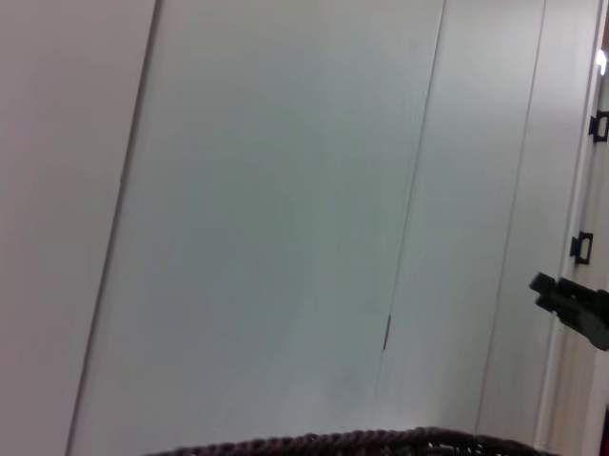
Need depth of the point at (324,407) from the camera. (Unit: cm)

The depth of the point at (324,407) is 51.5 centimetres.

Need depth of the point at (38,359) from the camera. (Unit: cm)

The depth of the point at (38,359) is 32.0 centimetres.

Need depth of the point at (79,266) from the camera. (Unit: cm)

The depth of the point at (79,266) is 32.9 centimetres.

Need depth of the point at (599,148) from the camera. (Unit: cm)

The depth of the point at (599,148) is 111.3 centimetres.

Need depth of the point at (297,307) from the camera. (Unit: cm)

The depth of the point at (297,307) is 46.4 centimetres.

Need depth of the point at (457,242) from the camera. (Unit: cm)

The depth of the point at (457,242) is 67.4 centimetres.

